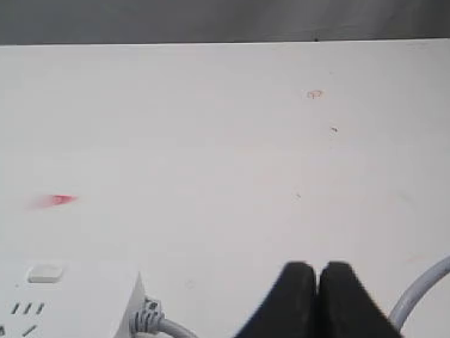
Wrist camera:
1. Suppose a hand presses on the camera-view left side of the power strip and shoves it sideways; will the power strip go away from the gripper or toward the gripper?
toward the gripper
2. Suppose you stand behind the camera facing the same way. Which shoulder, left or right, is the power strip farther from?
right
